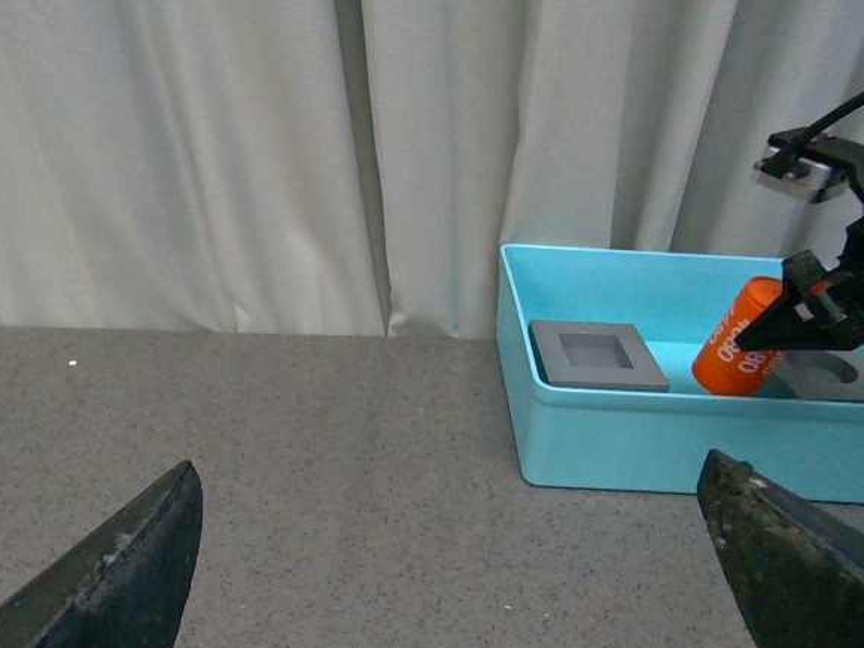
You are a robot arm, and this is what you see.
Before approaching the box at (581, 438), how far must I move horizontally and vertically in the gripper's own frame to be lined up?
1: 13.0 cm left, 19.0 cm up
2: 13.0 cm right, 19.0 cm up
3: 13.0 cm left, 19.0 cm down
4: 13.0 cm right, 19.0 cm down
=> 4
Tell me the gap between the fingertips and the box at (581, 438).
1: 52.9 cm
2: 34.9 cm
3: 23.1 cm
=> 2
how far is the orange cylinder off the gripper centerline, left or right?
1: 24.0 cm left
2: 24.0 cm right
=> 2
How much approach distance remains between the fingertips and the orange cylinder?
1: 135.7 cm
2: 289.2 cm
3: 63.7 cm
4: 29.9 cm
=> 4
